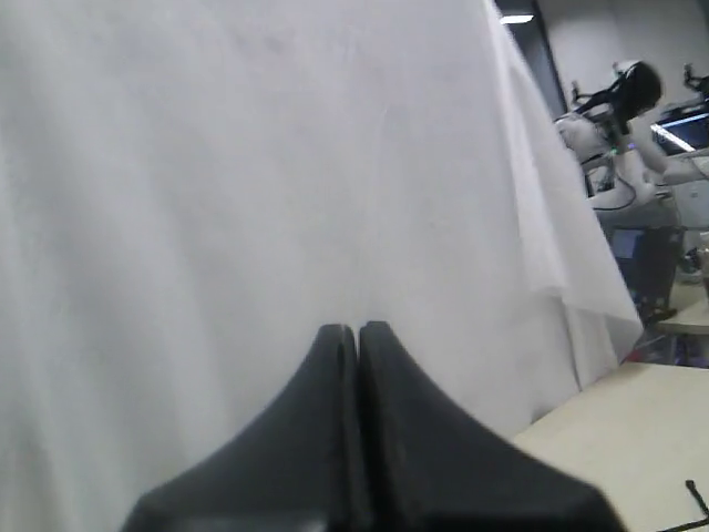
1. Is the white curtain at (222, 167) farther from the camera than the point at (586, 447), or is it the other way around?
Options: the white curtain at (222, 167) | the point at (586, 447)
the point at (586, 447)
